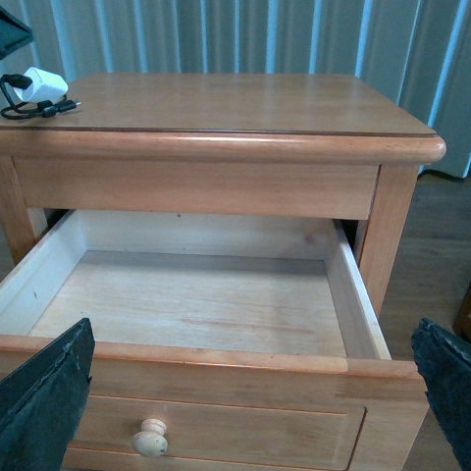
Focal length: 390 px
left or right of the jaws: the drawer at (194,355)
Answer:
left
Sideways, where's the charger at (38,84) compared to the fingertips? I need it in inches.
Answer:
left: 7.7 in
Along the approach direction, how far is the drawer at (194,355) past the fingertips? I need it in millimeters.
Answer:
109 mm
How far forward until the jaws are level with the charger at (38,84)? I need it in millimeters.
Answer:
360 mm
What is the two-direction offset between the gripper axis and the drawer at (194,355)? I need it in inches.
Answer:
left: 0.8 in, then down: 4.9 in
